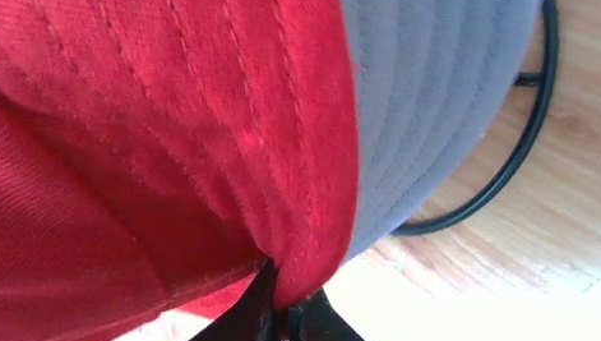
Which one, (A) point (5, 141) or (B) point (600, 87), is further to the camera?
(B) point (600, 87)

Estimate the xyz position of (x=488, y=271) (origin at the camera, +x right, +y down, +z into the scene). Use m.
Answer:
(0.072, 0.039, 0.207)

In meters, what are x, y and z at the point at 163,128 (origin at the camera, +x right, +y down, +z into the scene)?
(-0.023, -0.007, 0.093)

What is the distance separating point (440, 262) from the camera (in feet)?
0.74

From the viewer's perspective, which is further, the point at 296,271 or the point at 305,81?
the point at 296,271

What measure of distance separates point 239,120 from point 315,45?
1.8cm

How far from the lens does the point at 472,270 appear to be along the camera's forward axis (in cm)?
21.2

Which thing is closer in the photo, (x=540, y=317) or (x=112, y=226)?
(x=112, y=226)

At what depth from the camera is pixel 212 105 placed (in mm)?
90

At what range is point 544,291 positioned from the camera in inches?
7.45

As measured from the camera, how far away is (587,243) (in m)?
0.18

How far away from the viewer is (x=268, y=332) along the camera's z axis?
9.6 cm

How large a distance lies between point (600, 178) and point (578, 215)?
0.01 metres

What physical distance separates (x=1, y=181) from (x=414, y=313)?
0.19 m

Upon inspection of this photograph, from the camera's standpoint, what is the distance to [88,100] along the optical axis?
87mm

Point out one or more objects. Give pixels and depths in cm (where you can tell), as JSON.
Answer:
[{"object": "red brim", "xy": [33, 93], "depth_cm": 8.4}, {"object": "grey hat", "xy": [442, 54]}]

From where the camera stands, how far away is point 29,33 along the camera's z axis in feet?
0.26

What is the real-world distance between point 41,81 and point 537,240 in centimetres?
16.8
